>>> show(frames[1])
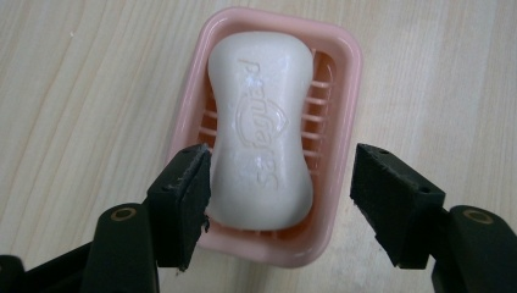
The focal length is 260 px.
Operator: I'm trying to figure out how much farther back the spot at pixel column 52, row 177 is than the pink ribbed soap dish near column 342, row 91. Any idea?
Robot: Something like 3.0cm.
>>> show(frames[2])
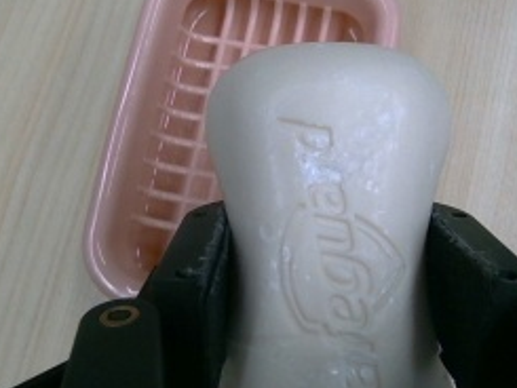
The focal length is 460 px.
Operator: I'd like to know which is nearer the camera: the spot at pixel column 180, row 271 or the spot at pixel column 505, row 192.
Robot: Looks like the spot at pixel column 180, row 271.
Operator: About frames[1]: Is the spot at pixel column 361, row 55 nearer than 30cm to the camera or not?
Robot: yes
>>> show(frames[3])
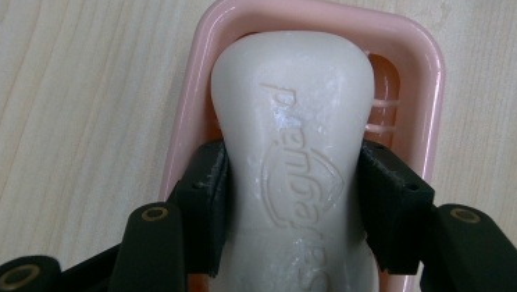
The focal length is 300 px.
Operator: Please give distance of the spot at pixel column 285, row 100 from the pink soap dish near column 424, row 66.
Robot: Roughly 5.8cm in a straight line.
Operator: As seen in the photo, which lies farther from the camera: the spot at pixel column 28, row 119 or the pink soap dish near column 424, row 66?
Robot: The spot at pixel column 28, row 119 is deeper.
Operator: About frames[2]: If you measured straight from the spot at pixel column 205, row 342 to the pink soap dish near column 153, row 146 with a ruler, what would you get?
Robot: I get 10.1cm.
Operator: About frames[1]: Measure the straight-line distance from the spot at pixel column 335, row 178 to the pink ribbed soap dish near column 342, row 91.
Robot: roughly 4.3cm
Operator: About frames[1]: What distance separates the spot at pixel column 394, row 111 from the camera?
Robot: The depth is 16.1cm.
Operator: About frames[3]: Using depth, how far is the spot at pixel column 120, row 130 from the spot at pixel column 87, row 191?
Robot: The distance is about 3.0cm.
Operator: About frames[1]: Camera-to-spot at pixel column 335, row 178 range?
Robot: Estimated at 12.5cm.
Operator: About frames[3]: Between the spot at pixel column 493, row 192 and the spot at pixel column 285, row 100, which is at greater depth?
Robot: The spot at pixel column 493, row 192, it's more distant.
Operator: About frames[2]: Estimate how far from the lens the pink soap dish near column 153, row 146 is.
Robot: About 15.8cm from the camera.
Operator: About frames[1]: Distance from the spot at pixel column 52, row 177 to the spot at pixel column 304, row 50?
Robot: Around 16.7cm, point to point.
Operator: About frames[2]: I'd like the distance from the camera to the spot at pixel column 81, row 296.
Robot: Estimated at 17.3cm.
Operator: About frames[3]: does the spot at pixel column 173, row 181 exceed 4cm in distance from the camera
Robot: yes
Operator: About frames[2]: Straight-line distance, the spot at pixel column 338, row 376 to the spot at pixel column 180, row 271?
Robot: I get 2.9cm.
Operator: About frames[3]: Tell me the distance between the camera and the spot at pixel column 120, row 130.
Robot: The camera is 13.1cm from the spot at pixel column 120, row 130.
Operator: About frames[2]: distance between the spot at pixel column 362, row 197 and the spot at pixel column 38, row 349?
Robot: 15.0cm or so.
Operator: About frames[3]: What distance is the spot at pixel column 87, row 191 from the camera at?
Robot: Depth: 13.0cm.
